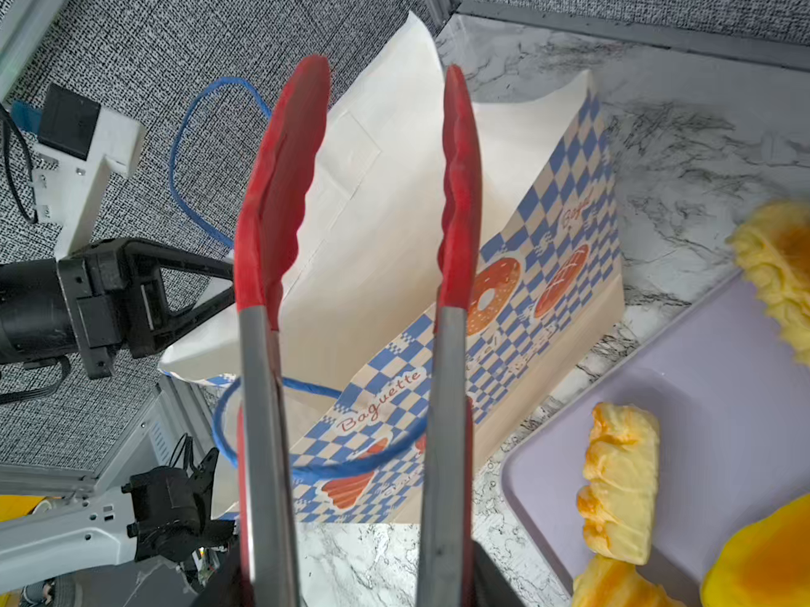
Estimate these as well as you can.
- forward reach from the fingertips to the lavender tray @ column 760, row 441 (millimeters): 180
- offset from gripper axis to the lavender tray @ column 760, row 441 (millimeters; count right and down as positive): [309, 126]
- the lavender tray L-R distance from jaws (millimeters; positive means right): 309
